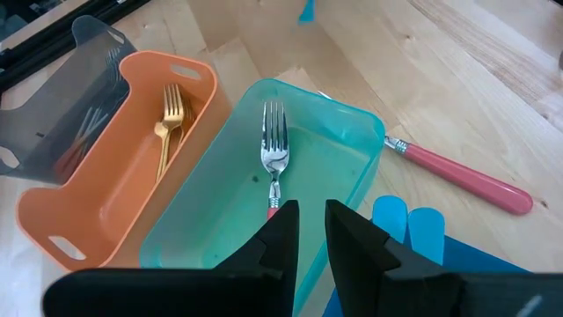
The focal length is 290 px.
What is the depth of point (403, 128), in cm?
26.5
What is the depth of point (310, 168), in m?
0.274
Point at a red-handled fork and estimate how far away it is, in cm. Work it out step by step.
Position in the image: (274, 158)
Edge pixels: (260, 159), (288, 159)
Size in pixels = 288 − 260 = 28 px
Physical size ≈ 2.7 cm
Distance = focal length × physical size / size in pixels = 290 × 2.7 / 28 = 28.0 cm
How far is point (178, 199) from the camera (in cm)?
23.3
